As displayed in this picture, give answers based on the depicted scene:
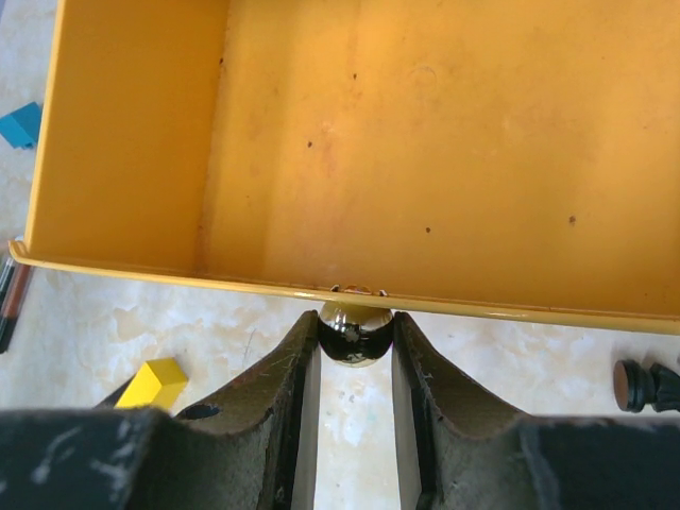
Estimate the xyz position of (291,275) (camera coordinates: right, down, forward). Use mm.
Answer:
(-20, 9, 198)

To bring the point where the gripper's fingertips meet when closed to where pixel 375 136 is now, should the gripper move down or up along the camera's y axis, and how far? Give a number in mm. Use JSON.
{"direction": "up", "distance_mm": 69}

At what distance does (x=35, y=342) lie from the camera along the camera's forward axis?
44.6 cm

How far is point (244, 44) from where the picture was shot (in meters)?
0.219

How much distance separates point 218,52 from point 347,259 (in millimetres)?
120

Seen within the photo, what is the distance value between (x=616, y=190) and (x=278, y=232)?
132 mm

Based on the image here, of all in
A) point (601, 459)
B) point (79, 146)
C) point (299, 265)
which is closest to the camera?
point (601, 459)

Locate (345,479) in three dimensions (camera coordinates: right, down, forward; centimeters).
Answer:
(0.4, 13.8, 28.0)

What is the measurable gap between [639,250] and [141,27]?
202 mm

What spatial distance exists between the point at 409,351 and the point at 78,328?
0.399 meters

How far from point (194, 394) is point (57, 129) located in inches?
9.22

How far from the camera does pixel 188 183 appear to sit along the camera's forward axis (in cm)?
21.0

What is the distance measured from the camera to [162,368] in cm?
34.4

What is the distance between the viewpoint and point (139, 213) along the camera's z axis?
0.190 m

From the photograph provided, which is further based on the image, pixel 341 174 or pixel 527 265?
pixel 341 174

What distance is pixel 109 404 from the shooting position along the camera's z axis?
373 millimetres

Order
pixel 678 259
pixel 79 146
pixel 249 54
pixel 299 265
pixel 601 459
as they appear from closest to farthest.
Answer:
pixel 601 459 → pixel 678 259 → pixel 79 146 → pixel 299 265 → pixel 249 54

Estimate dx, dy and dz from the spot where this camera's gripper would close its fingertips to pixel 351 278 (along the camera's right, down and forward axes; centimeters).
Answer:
(-0.2, -1.2, 3.7)

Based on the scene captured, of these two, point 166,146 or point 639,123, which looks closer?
point 639,123

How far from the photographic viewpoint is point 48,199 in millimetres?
161

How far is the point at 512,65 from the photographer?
16.7 centimetres

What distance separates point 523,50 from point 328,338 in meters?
0.128

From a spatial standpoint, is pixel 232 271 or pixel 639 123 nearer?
pixel 639 123

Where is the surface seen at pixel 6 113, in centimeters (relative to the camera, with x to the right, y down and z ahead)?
(-35.4, -15.1, 51.1)

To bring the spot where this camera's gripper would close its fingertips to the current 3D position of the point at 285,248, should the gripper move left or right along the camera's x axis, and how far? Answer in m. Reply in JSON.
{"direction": "left", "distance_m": 0.030}

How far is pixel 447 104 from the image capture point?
17.4cm

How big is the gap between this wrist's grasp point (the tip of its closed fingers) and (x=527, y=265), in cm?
6.4
